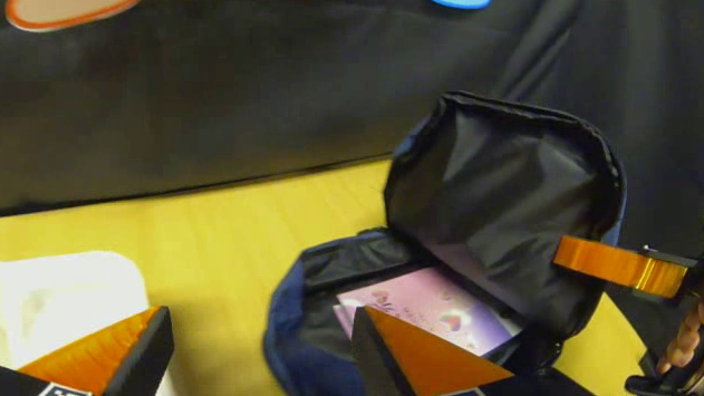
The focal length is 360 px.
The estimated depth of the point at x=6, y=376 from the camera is 49 mm.
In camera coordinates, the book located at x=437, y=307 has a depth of 379 mm.
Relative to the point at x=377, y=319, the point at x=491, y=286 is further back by 193 mm.
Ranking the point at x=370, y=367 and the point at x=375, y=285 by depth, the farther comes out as the point at x=375, y=285.
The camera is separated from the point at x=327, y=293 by 375 mm.
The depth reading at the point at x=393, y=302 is 377 mm.
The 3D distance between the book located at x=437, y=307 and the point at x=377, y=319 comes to 269 mm.
